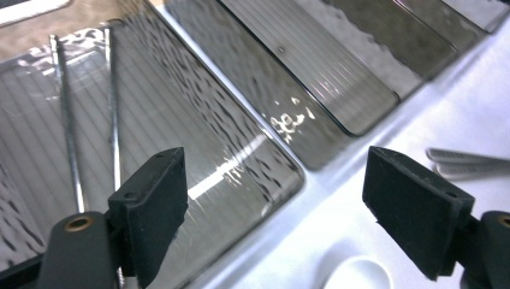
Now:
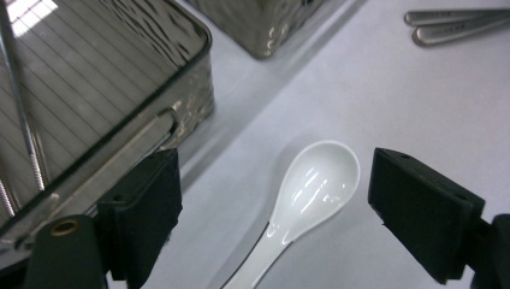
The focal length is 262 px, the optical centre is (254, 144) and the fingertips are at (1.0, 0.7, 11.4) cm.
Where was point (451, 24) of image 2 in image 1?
[464, 165]
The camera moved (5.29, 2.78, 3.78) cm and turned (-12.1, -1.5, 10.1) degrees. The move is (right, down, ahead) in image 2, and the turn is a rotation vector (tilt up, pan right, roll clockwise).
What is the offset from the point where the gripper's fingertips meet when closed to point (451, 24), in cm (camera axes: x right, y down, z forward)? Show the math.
In image 1: (464, 165)
Lens distortion: small
Corrected for the turn = (464, 165) rotated by (12.1, 1.5, -10.1) degrees = (476, 70)
Disparity in y = 70 - 24 = 46 px
Pixels from centre = 70 - 144 = -74 px
Depth = (focal length × move down - pixels from centre × move ahead) / disparity = (262 × 2.78 - (-74) × 3.78) / 46 = (728.36 - (-279.72)) / 46 = 1008.08 / 46 = 21.9 cm
Right of the camera ≈ 16.6 cm
Down from the camera ≈ -10.2 cm
Offset = (right, down, depth) - fingertips = (16.6, -10.2, 21.9) - (1.0, 0.7, 11.4) = (15.6, -10.9, 10.5) cm
Between the fingers? no
